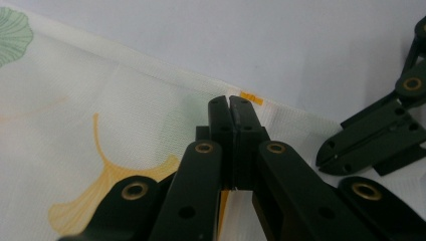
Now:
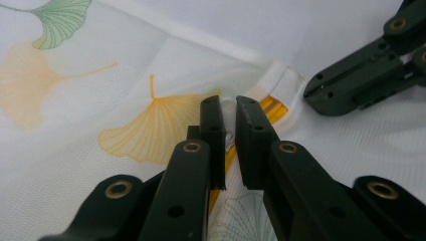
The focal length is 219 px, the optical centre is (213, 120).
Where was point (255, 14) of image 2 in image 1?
[210, 33]
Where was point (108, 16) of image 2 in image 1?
[49, 50]
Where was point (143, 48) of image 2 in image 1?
[87, 83]
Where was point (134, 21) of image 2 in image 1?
[77, 53]
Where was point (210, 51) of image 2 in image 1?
[160, 79]
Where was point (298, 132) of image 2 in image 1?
hidden
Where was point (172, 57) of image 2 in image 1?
[119, 90]
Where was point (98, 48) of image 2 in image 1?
[37, 87]
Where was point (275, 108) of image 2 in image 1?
hidden
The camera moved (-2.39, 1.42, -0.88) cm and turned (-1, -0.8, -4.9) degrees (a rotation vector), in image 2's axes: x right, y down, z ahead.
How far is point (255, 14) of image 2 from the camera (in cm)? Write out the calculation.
Same point in image 1: (210, 33)
Lens distortion: small
Without the rotation = (210, 33) rotated by (1, 0.8, 4.9) degrees = (221, 29)
Parallax in x = 221 − 255 = -34 px
Pixels from centre = 221 − 213 = 8 px
Depth = (focal length × move right − pixels from centre × move ahead) / parallax = (219 × (-2.39) − 8 × (-0.88)) / (-34) = (-523.41 − (-7.04)) / (-34) = -516.37 / (-34) = 15.2 cm
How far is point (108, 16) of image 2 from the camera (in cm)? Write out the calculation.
Same point in image 1: (49, 50)
Lens distortion: small
Without the rotation = (49, 50) rotated by (1, 0.8, 4.9) degrees = (59, 33)
Parallax in x = 59 − 108 = -49 px
Pixels from centre = 59 − 213 = -154 px
Depth = (focal length × move right − pixels from centre × move ahead) / parallax = (219 × (-2.39) − (-154) × (-0.88)) / (-49) = (-523.41 − 135.52) / (-49) = -658.93 / (-49) = 13.4 cm
